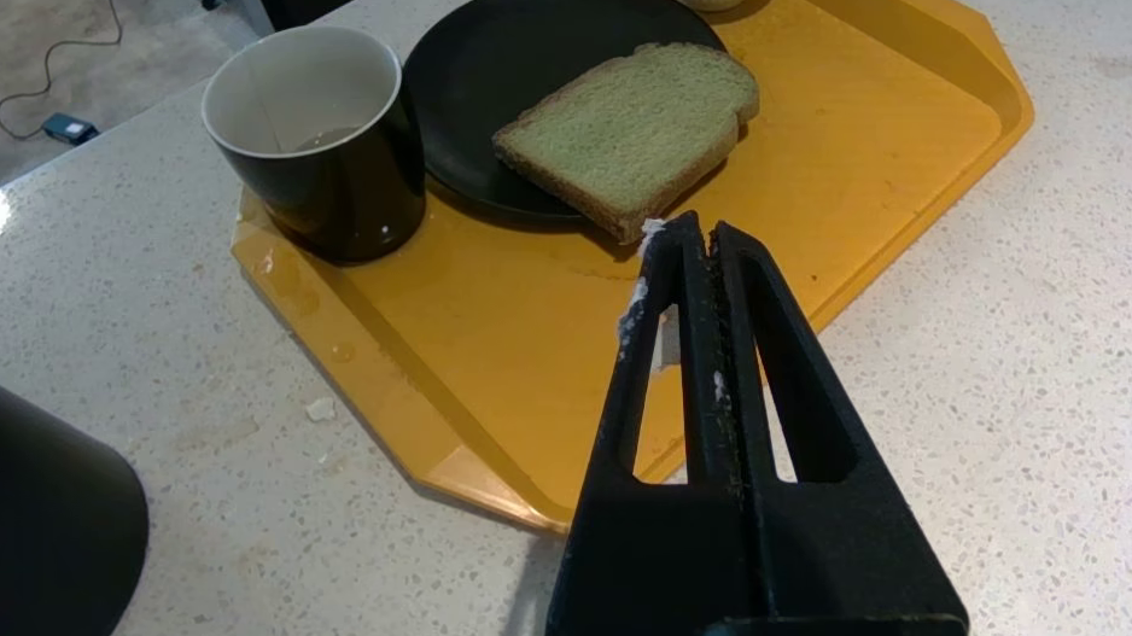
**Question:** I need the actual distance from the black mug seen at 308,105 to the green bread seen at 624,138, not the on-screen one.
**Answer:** The distance is about 17.0 cm.

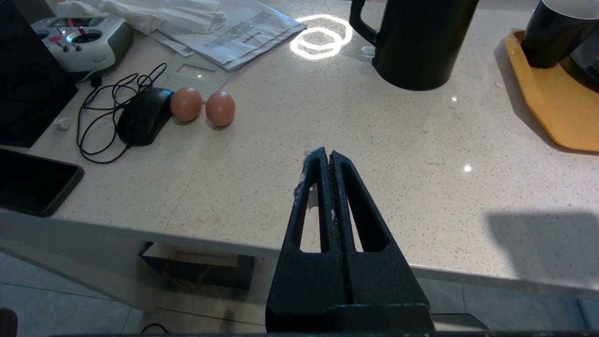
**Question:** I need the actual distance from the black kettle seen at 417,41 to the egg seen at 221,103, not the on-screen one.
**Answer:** The distance is about 31.1 cm.

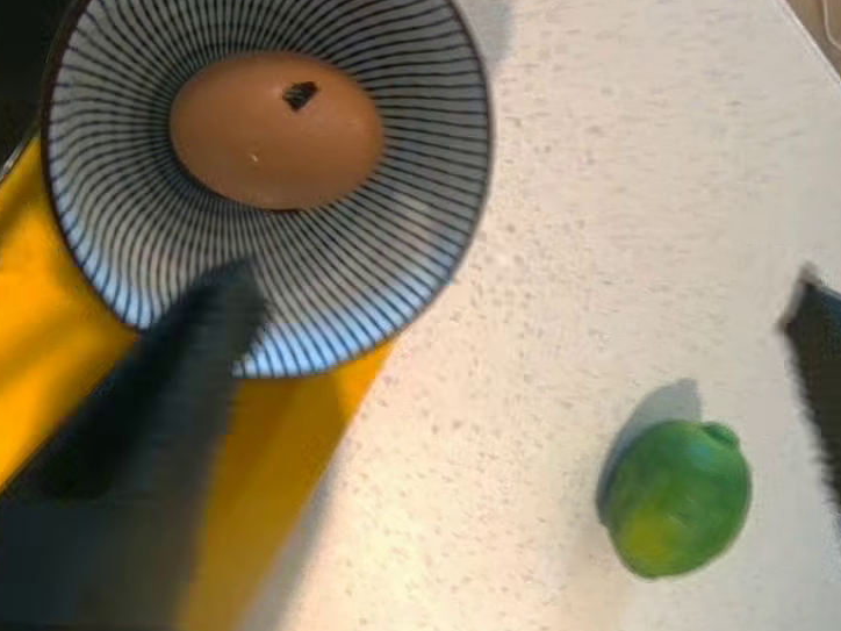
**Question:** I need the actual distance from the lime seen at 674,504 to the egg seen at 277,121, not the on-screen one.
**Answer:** The distance is about 25.3 cm.

